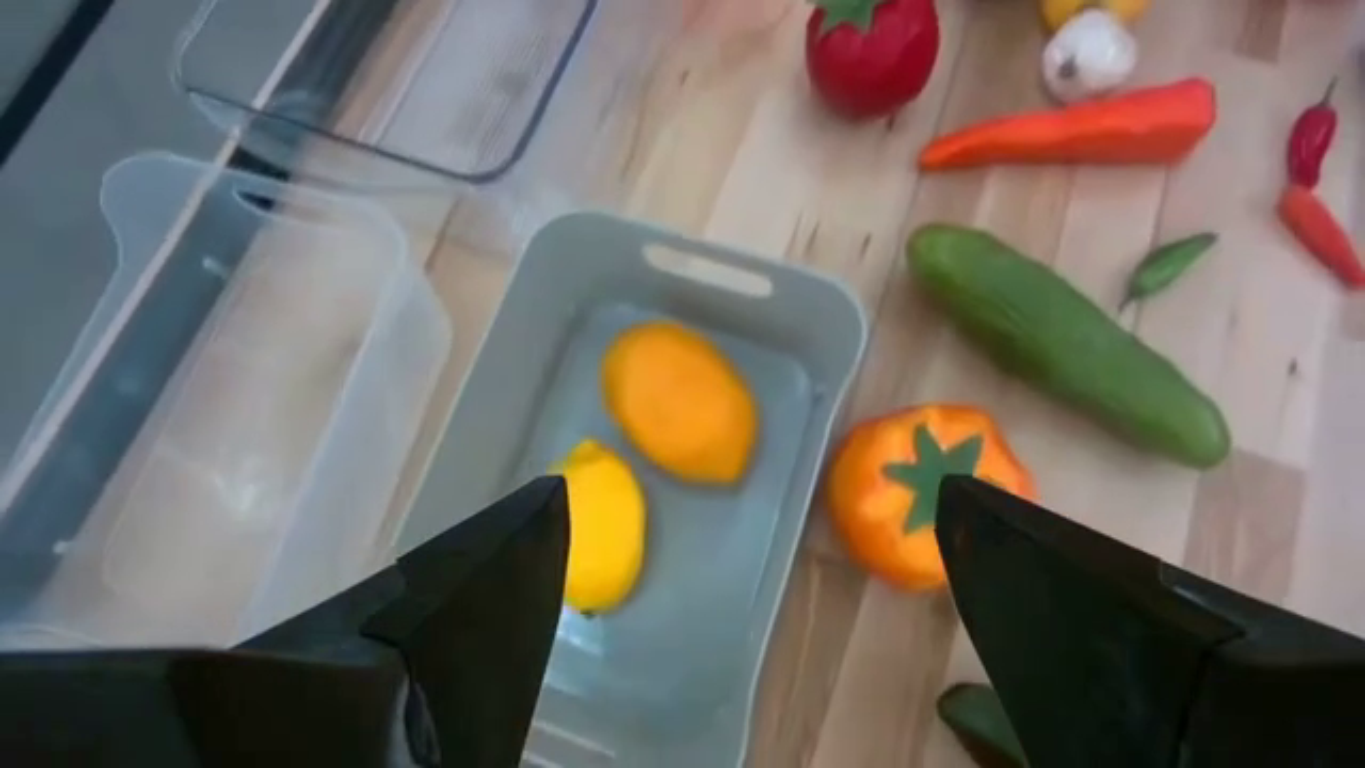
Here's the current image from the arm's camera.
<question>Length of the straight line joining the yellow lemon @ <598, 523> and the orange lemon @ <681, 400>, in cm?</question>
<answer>6.0</answer>
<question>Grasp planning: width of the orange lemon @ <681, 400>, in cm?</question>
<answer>5.3</answer>
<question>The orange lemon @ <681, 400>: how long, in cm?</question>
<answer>7.7</answer>
